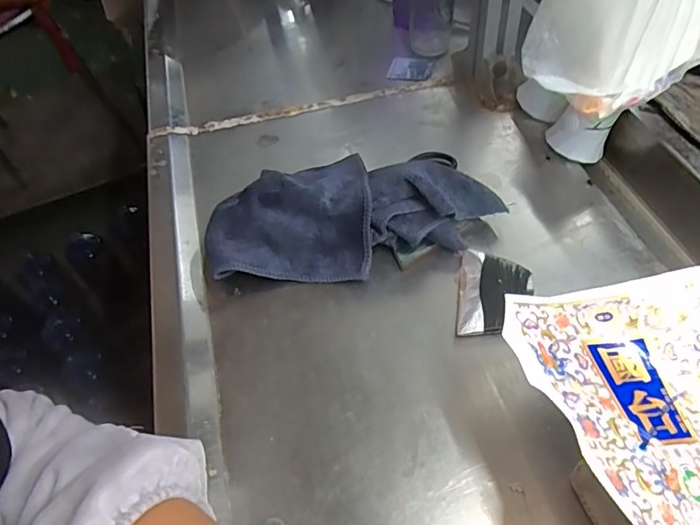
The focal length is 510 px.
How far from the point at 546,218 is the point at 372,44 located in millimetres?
412

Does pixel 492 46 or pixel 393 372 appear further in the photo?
pixel 492 46

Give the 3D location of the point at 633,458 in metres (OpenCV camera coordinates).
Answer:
(0.144, 0.099, 0.250)

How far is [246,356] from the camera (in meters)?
0.399

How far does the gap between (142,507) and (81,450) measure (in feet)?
0.170

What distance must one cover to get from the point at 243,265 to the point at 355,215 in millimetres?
104

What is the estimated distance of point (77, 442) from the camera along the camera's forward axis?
0.279 meters

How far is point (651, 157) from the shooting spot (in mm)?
496

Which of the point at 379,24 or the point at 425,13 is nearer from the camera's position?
the point at 425,13

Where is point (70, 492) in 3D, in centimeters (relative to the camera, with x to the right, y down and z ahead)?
(-13.2, 10.9, 24.4)

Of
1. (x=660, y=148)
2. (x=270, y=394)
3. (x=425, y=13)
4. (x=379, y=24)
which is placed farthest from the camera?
(x=379, y=24)

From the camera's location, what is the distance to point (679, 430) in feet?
0.905

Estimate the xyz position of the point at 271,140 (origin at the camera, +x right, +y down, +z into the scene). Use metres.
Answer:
(-0.089, -0.137, 0.584)

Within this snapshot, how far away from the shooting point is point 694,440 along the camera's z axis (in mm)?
273

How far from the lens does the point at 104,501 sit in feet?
0.779

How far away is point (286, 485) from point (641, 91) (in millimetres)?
341

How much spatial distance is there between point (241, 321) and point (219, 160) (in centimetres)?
21.8

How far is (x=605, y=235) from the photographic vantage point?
1.464 ft

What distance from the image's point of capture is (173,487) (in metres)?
0.271

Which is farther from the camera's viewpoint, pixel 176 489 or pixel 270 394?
pixel 270 394

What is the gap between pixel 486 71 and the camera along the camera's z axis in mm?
581

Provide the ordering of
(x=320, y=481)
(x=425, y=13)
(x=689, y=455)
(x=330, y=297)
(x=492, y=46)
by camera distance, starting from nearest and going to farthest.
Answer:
(x=689, y=455), (x=320, y=481), (x=330, y=297), (x=492, y=46), (x=425, y=13)

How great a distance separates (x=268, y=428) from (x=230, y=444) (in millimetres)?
27
